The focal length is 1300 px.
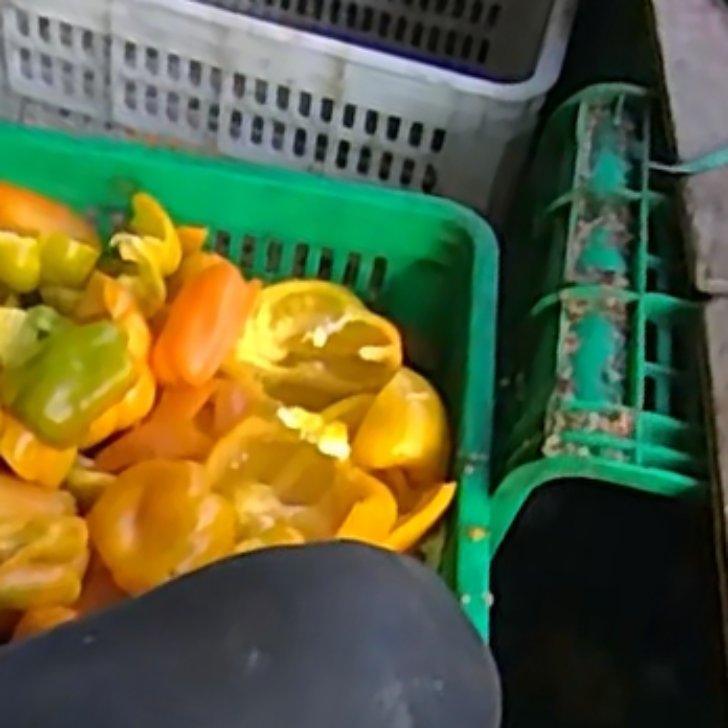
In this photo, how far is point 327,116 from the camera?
929mm

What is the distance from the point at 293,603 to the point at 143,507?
231mm

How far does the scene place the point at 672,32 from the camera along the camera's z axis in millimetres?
843

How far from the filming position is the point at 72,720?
0.376m

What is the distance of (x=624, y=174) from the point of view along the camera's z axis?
76.6cm

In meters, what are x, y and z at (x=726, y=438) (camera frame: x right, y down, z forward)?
(0.173, 0.036, 0.621)

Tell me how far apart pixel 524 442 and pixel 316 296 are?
0.160 metres

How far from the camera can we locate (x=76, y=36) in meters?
0.928

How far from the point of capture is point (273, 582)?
0.413 meters

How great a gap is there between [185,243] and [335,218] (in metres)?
0.093

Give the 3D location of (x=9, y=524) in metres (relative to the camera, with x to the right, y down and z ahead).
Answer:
(-0.170, 0.077, 0.617)

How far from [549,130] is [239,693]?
54.9cm

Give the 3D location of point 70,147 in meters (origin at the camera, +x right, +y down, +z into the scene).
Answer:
(-0.171, -0.125, 0.763)

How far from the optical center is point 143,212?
0.735 metres

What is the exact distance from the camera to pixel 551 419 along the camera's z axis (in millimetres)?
641

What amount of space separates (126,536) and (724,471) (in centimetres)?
28.5

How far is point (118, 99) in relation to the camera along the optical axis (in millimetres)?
972

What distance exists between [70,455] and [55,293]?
0.130m
